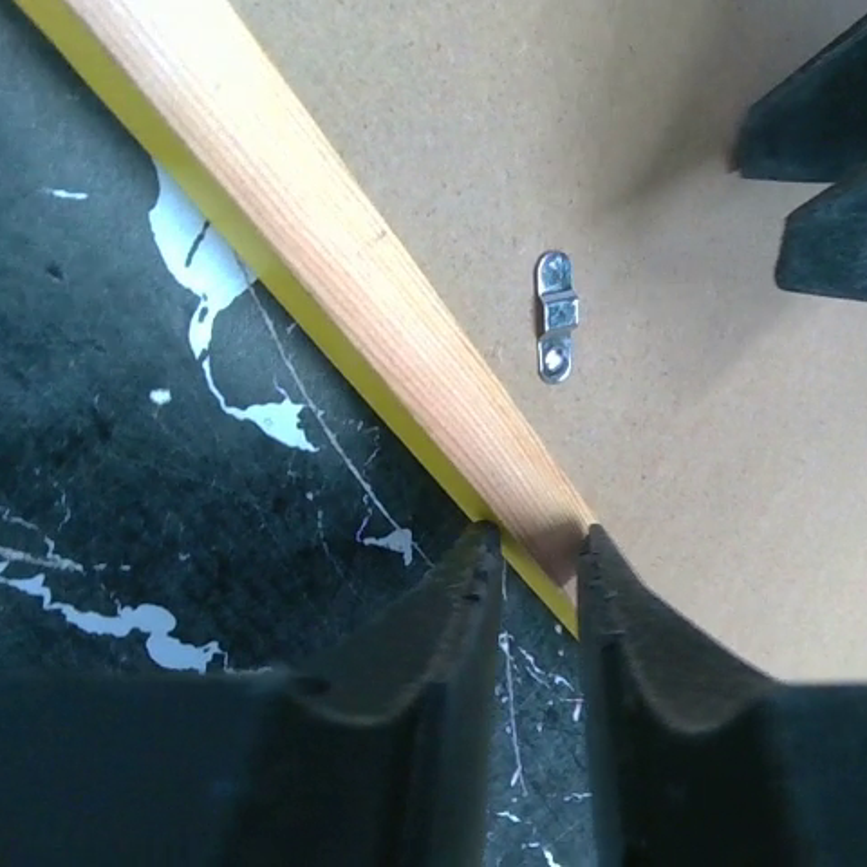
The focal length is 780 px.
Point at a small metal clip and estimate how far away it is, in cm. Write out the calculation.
Location: (551, 271)
Endpoints: (556, 251), (559, 381)
Span in pixels = sqrt((559 - 556)**2 + (381 - 251)**2) = 130 px
Real span ~ 2.4 cm
Depth = focal length * real span / span in pixels = 780 * 2.4 / 130 = 14.4 cm
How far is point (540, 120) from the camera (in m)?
0.128
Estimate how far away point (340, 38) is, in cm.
10.6
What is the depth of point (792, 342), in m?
0.190
